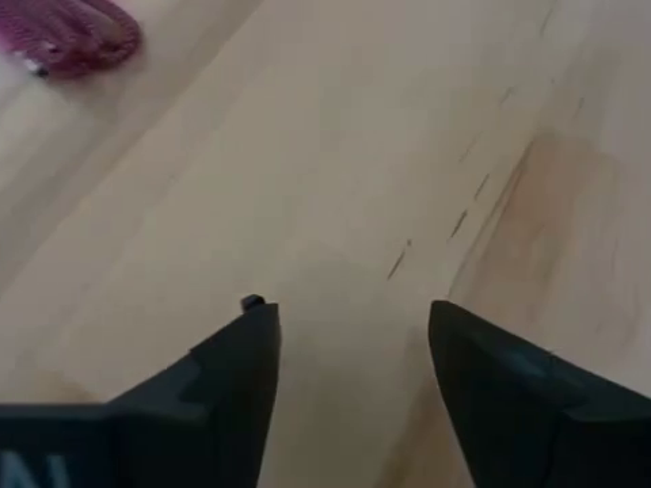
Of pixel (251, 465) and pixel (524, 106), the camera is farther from pixel (524, 106).
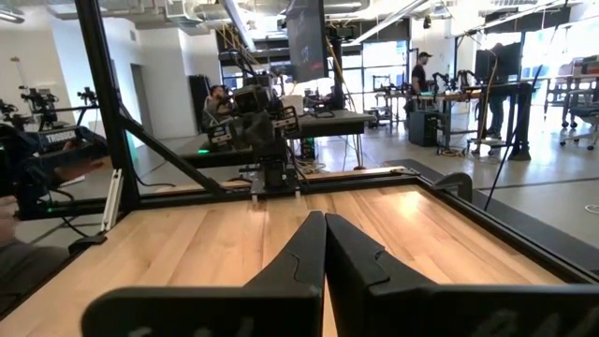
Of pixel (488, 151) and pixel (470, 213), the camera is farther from pixel (488, 151).
